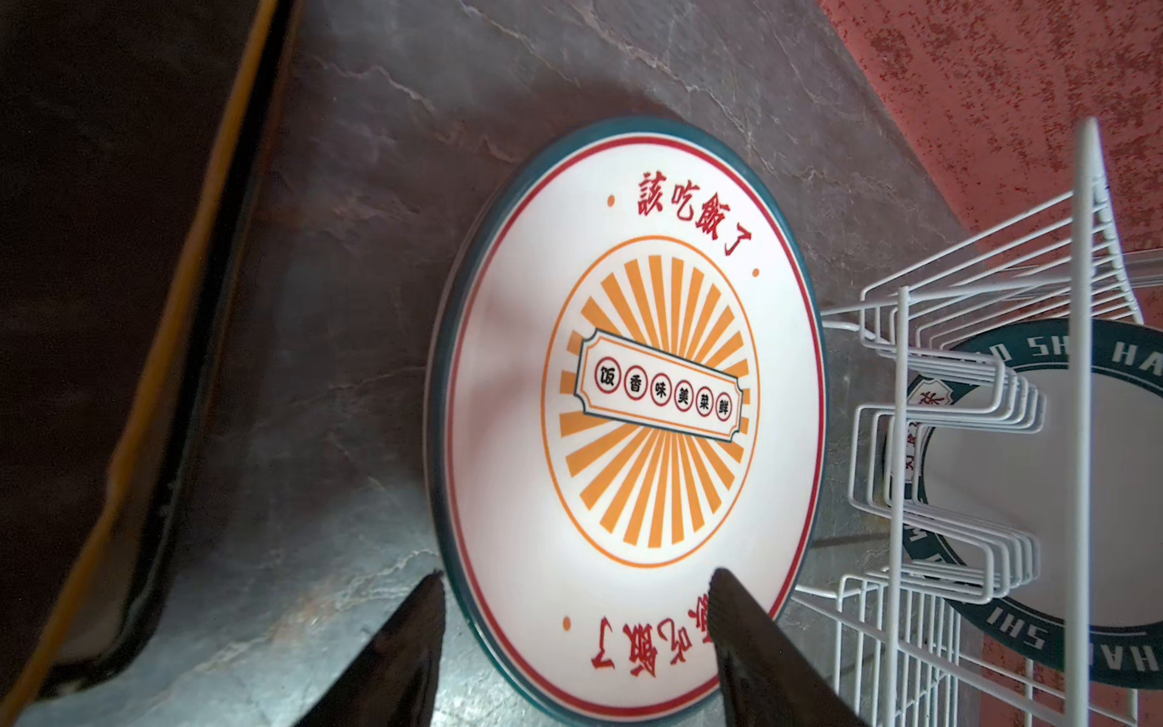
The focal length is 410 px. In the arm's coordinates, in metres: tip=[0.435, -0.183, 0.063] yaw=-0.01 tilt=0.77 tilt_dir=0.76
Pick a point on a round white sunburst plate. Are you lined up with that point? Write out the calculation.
Round white sunburst plate: at (629, 401)
Going straight down, the gripper lands at: (513, 552)
Gap right in the picture: about 0.053 m
Gap up in the picture: about 0.039 m
Picture right, in the arm's axes = (cos(yaw), sin(yaw)) = (cos(-0.01), sin(-0.01)) = (1.000, -0.010)
Picture up, in the arm's axes = (-sin(yaw), cos(yaw)) = (0.010, 1.000)
Move = gap right * picture right + gap up * picture up = 0.053 * (1.000, -0.010) + 0.039 * (0.010, 1.000) = (0.053, 0.038) m
Target = tip + move = (0.435, -0.183) + (0.053, 0.038) = (0.488, -0.145) m
Distance to move = sqrt(0.053^2 + 0.038^2) = 0.065 m
Lined up (within 0.02 m)? 0.065 >= 0.02, so no
